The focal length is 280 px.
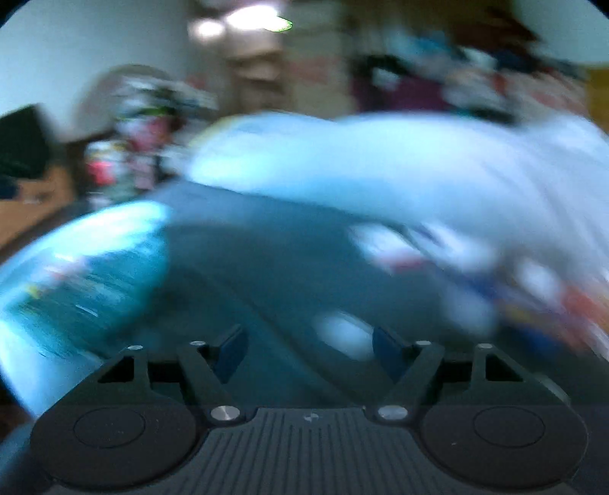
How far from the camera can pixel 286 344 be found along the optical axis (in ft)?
0.926

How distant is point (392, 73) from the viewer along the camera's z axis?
4.273ft

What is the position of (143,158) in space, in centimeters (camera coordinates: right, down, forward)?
(-108.9, -67.6, 153.5)

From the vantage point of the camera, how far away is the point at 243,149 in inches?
33.28

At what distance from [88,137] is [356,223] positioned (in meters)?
1.885

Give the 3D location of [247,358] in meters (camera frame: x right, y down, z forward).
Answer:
(-0.063, 0.095, 0.268)

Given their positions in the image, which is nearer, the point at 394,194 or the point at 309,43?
the point at 394,194

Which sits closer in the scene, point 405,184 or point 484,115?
point 405,184

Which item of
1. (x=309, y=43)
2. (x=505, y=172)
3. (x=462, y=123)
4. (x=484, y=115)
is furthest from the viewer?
(x=309, y=43)

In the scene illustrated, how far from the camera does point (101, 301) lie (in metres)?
0.272

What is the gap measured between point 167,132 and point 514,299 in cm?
219.6

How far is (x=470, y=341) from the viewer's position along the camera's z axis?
0.781 feet

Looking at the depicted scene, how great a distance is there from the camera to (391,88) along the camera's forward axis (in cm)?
133.4

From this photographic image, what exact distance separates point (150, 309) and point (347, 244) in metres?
0.310

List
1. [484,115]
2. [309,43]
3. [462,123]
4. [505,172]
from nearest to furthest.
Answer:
[505,172] → [462,123] → [484,115] → [309,43]

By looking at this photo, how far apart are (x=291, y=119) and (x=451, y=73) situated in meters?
1.062

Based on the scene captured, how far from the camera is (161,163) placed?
1.601 m

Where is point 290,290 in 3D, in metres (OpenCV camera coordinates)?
(-0.026, 0.035, 0.361)

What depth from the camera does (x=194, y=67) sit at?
83.97 inches

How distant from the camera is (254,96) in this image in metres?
2.940

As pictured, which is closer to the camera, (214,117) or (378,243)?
(378,243)

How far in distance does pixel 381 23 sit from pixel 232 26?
5.905 ft

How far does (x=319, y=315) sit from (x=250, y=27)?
3.275m
